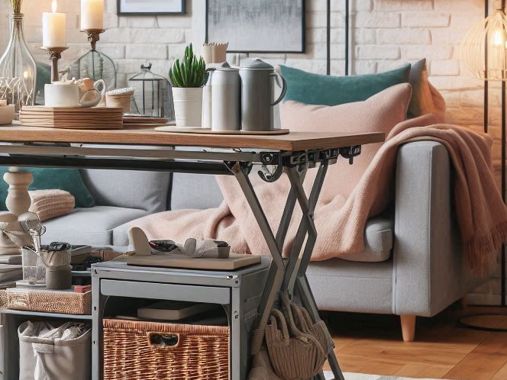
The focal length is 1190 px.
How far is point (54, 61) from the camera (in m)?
2.82
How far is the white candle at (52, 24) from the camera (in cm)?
277.7
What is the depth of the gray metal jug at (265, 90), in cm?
247.3
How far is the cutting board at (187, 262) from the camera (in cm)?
257.8
